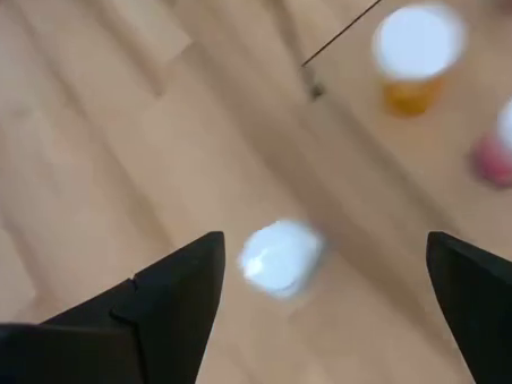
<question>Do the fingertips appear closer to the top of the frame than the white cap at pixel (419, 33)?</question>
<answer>No.</answer>
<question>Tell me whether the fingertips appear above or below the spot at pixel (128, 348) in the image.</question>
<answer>In the image, the fingertips are above the spot at pixel (128, 348).</answer>
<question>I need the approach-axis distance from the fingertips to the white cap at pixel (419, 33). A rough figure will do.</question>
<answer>Approx. 12 cm.</answer>
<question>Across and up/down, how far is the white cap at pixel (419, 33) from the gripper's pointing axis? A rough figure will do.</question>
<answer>Go 6 cm right and 6 cm up.</answer>
